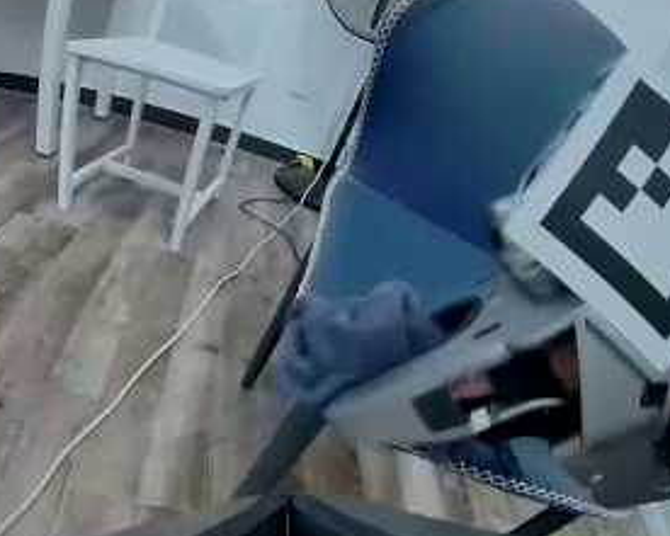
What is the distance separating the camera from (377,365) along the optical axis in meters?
0.173

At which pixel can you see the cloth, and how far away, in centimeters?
[358, 338], 18.0 centimeters

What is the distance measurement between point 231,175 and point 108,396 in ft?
3.466

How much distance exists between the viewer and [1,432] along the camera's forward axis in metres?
0.368

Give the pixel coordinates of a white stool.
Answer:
(159, 88)

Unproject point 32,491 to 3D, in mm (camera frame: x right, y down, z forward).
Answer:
(-406, 299, 338)

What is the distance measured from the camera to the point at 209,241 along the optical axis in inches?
38.72

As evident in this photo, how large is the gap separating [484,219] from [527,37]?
252mm

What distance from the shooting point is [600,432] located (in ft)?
0.357

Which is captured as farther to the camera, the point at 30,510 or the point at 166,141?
the point at 166,141

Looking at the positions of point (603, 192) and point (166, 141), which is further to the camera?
point (166, 141)

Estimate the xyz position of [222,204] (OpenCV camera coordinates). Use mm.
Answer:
(-370, -216, 1178)

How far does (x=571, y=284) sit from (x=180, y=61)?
93.0 centimetres

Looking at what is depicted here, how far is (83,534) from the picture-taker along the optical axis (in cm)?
33.2

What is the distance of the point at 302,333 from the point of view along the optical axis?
19.1 cm

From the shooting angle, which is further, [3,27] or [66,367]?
[3,27]

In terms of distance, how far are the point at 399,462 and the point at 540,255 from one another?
0.690 m

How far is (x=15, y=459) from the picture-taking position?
35.4 centimetres

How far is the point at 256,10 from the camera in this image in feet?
4.431
